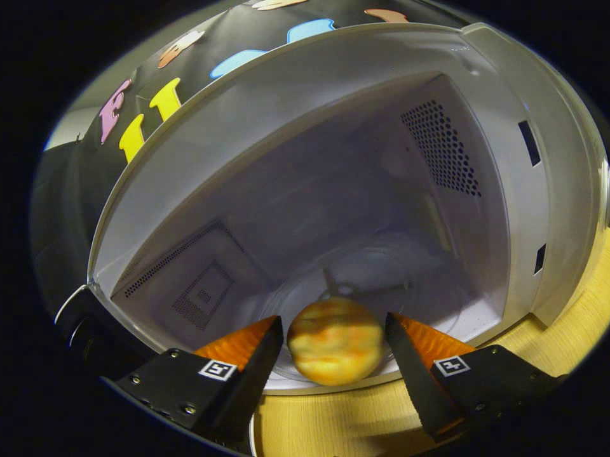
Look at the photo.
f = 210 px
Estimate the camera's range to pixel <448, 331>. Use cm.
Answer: 10.1 cm
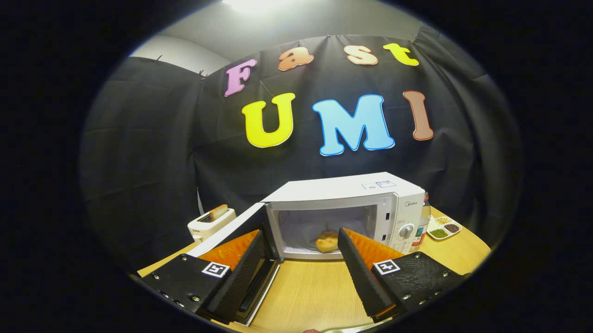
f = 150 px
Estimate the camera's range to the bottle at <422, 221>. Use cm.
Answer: 27.6 cm
